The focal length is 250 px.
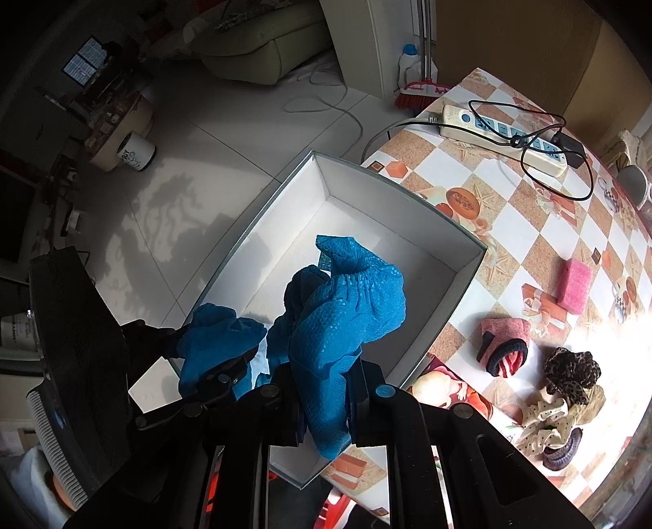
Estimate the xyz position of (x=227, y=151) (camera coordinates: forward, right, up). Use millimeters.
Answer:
(1161, -546, 687)

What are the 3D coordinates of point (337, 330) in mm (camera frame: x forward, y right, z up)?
(80, 3, -17)

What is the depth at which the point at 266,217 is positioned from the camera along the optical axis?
251 mm

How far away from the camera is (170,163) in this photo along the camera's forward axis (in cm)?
129.0

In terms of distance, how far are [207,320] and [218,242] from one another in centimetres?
101.2

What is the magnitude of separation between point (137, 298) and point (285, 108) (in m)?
1.354

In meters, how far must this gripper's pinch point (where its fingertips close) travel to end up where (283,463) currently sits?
0.174

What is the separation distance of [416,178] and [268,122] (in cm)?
116.0

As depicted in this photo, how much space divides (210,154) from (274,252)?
4.144 feet

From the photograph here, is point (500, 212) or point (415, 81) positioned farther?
point (415, 81)

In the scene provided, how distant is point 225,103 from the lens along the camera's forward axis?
1.285 m

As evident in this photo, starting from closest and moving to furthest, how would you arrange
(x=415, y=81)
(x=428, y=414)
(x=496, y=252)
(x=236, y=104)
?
(x=428, y=414) → (x=496, y=252) → (x=415, y=81) → (x=236, y=104)

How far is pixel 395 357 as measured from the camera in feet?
0.907

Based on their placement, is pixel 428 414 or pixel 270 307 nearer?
pixel 428 414

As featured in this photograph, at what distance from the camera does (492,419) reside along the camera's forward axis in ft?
0.602

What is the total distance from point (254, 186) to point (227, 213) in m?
0.174

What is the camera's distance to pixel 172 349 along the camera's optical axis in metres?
0.148

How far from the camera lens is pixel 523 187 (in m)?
0.273

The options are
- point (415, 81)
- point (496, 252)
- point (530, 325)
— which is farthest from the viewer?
point (415, 81)

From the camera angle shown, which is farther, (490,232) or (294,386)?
(490,232)

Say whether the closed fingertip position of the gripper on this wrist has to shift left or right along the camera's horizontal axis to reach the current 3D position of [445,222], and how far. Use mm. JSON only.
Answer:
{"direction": "right", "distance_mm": 105}

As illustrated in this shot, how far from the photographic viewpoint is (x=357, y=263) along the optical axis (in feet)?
0.312

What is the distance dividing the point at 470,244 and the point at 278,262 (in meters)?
0.234

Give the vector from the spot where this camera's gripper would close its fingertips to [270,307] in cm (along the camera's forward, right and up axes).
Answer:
(19.1, -7.6, -0.3)

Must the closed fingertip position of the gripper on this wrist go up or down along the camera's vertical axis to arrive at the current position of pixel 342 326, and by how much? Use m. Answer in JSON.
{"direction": "up", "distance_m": 0.021}

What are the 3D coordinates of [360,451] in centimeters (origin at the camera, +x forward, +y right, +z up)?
(26.0, 4.0, -21.9)

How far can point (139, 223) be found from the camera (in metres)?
1.255
